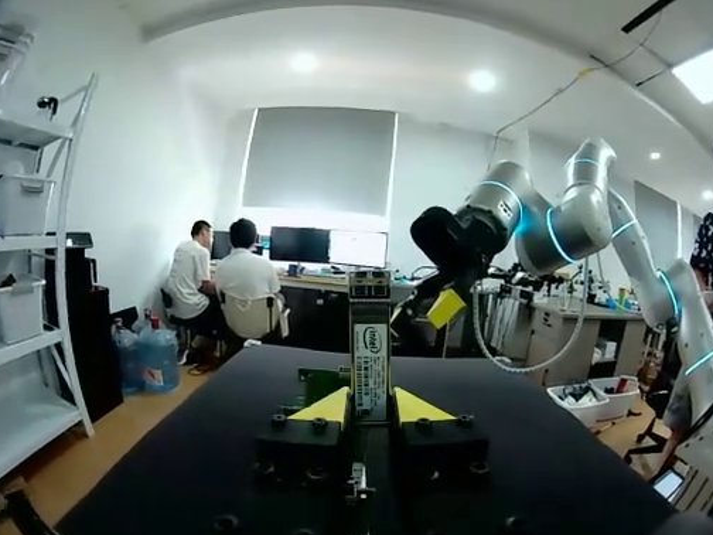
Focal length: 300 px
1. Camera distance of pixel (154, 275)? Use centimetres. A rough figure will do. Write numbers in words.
Two hundred twenty-one centimetres.
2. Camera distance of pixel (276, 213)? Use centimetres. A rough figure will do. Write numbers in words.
Three hundred twelve centimetres.
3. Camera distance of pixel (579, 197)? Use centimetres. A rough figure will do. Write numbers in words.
Thirty-six centimetres.
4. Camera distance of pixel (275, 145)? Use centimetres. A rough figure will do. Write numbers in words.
Three hundred eight centimetres.
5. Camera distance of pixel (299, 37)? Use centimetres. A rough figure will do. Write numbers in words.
One hundred eighty-one centimetres.
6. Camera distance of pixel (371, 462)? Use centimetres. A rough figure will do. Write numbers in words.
Thirty-two centimetres.
